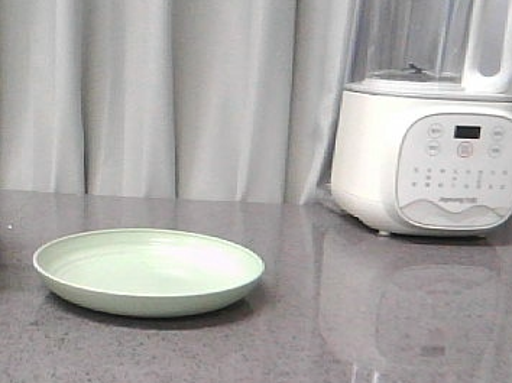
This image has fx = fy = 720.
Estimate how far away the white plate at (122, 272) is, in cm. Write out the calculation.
Physical size: about 18.8 cm
Edges: (39, 272), (262, 272)
Size in the image = 262 - 39 = 223 px
Distance = focal length * physical size / size in the image = 720 * 18.8 / 223 = 60.7 cm
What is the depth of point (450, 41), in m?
0.885
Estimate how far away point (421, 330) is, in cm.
57.6
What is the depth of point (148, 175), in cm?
100.2
